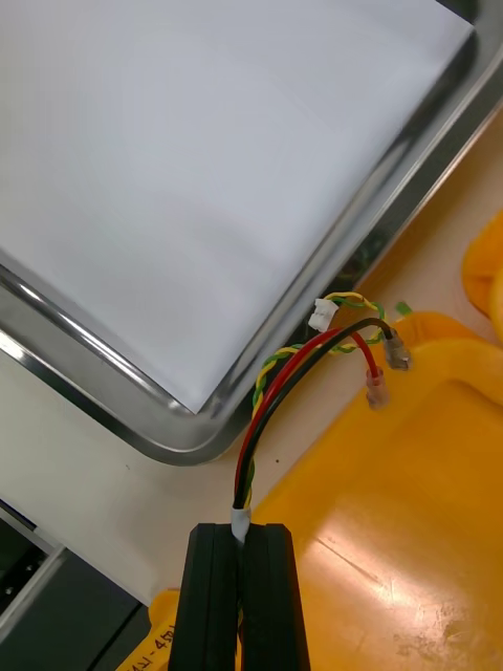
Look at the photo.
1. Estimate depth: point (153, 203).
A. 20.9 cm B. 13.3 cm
A. 20.9 cm
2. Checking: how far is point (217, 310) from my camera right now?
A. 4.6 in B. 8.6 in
B. 8.6 in
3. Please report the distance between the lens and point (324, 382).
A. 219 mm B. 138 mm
A. 219 mm
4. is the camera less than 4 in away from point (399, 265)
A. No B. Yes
A. No
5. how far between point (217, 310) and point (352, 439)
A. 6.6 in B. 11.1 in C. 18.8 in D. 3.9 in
D. 3.9 in
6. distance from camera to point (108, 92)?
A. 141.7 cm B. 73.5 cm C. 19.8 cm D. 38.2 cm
C. 19.8 cm
